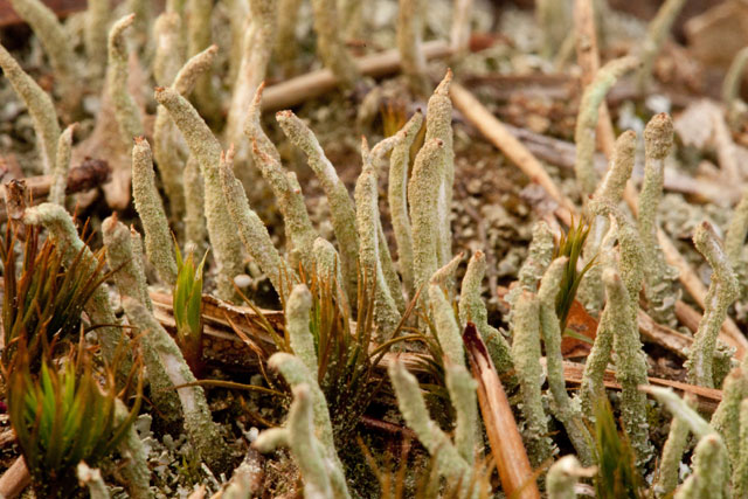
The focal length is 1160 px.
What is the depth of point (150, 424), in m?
0.090
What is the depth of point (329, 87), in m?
0.129
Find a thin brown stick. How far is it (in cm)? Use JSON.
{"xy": [330, 82], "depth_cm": 12.9}
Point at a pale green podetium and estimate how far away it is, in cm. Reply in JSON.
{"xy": [212, 188], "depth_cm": 9.5}
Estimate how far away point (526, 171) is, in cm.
12.0
